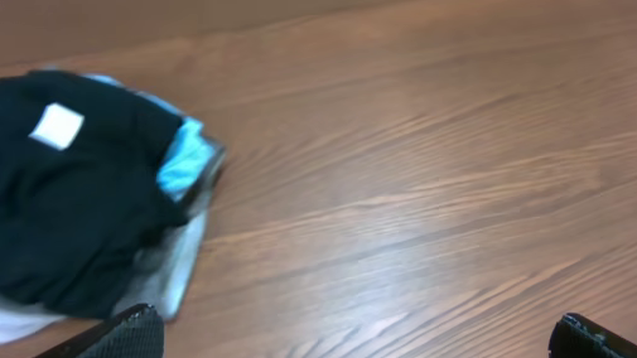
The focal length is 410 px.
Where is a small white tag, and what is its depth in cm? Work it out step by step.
Position in the image: (57, 130)
Edge pixels: (49, 144), (66, 108)
Size in pixels = √((66 − 49)² + (144 − 108)²) = 40 px
Real size ≈ 3.5 cm
Depth = focal length × real size / size in pixels = 410 × 3.5 / 40 = 35.9 cm
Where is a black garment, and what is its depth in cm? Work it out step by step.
Position in the image: (59, 211)
Edge pixels: (70, 75), (70, 314)
Size in pixels = 314 − 75 = 239 px
Real size ≈ 21.9 cm
Depth = focal length × real size / size in pixels = 410 × 21.9 / 239 = 37.6 cm
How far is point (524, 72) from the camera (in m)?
0.710
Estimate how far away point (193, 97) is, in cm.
64.0
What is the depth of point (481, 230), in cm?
58.0
